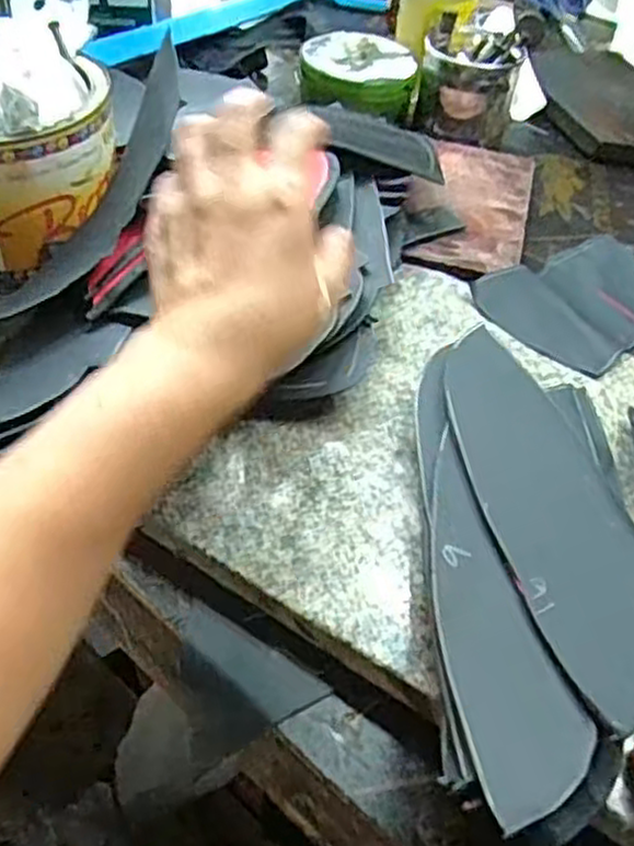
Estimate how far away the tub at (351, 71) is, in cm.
70.8
